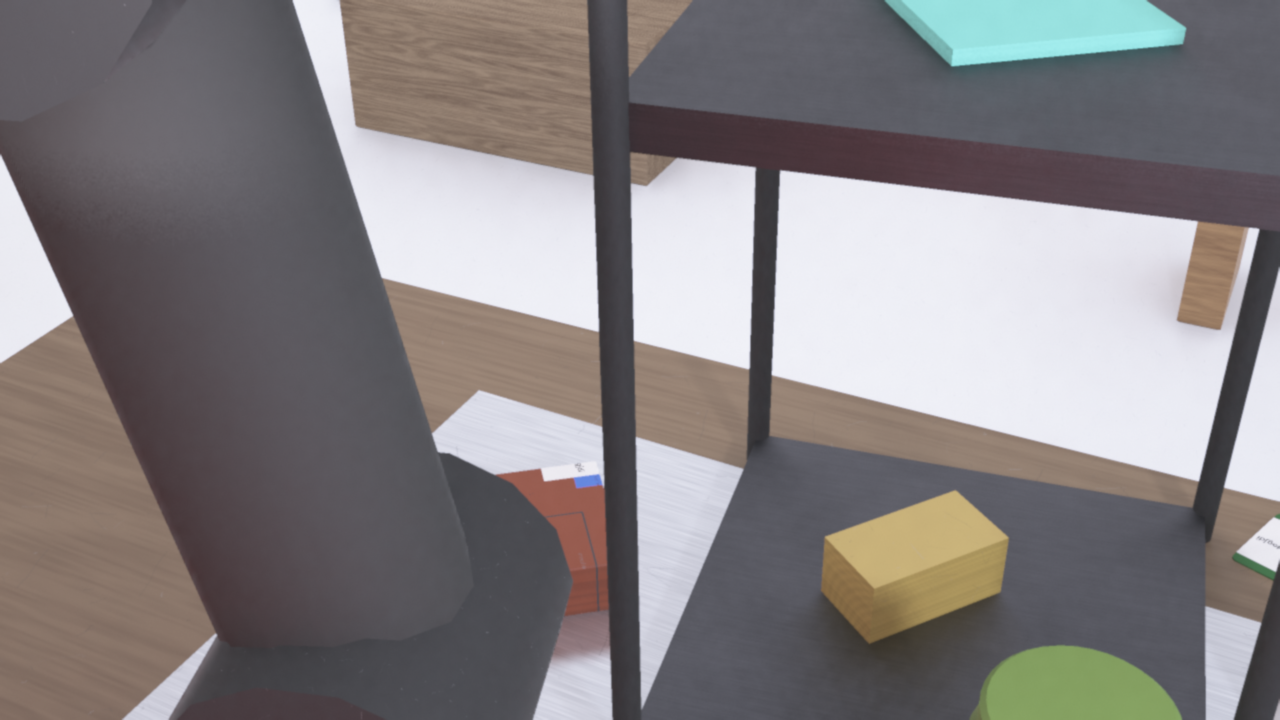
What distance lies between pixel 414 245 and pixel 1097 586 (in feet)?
6.035

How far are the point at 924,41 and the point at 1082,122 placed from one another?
0.081m

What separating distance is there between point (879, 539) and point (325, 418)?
38.2 centimetres

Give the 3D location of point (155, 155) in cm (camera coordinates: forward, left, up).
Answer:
(34.4, 11.2, 4.7)

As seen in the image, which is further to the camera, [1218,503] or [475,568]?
[1218,503]

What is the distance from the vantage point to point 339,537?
1.332 ft

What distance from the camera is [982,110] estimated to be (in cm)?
47.4

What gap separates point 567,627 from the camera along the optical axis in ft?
2.416

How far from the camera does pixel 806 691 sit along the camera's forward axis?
0.674 meters

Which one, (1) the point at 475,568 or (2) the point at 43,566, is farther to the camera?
(2) the point at 43,566

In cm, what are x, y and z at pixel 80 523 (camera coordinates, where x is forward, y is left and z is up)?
(81.1, 30.6, -9.0)

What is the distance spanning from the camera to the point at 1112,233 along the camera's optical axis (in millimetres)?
2443

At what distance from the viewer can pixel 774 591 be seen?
0.730 m

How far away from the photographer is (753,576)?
2.427 ft

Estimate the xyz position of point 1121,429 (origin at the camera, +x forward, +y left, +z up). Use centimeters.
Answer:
(198.2, -64.4, -9.3)

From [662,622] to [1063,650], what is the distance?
0.263 meters

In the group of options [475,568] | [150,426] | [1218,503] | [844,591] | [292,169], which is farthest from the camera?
[1218,503]

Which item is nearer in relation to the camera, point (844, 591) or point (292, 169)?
point (292, 169)

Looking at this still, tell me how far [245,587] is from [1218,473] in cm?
53.3

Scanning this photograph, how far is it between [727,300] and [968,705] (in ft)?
5.361

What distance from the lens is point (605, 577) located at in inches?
28.89

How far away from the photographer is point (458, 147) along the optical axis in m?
2.757

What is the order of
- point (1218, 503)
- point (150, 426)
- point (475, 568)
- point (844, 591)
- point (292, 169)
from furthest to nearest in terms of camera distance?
point (1218, 503), point (844, 591), point (475, 568), point (150, 426), point (292, 169)
